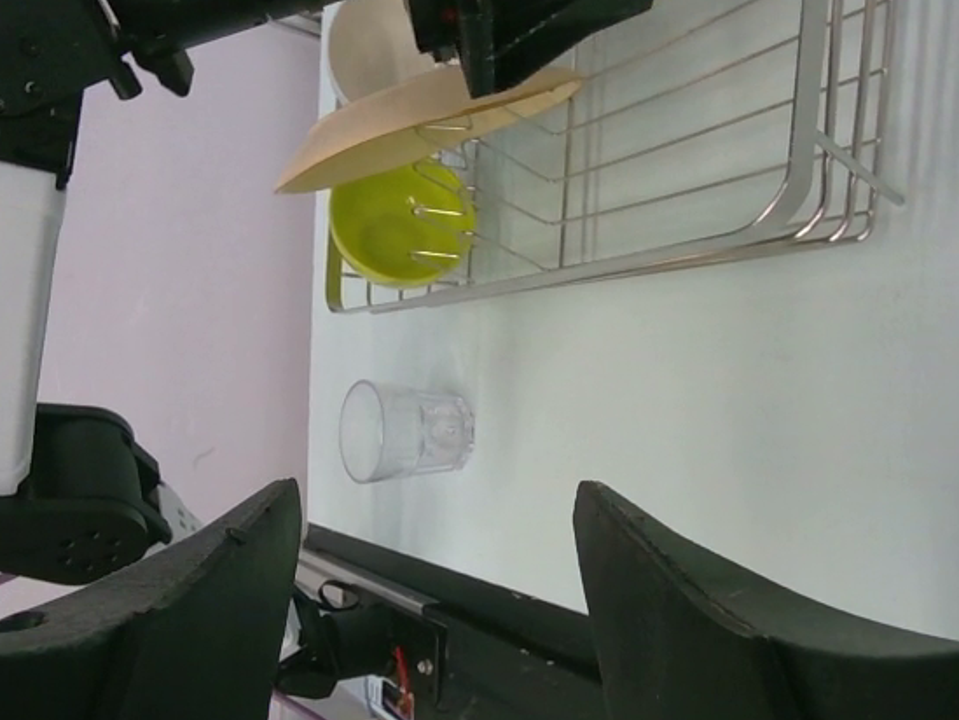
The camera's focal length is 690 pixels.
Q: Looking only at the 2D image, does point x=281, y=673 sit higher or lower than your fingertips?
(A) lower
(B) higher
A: (A) lower
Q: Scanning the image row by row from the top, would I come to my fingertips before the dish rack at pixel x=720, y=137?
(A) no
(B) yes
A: (A) no
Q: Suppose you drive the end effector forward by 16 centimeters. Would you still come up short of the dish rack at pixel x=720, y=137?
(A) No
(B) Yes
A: (B) Yes
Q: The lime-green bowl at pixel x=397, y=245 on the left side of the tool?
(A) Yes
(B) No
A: (A) Yes
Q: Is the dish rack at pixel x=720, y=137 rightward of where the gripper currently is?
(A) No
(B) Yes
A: (B) Yes
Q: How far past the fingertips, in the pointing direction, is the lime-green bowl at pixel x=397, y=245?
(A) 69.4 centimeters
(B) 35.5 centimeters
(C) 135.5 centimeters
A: (B) 35.5 centimeters
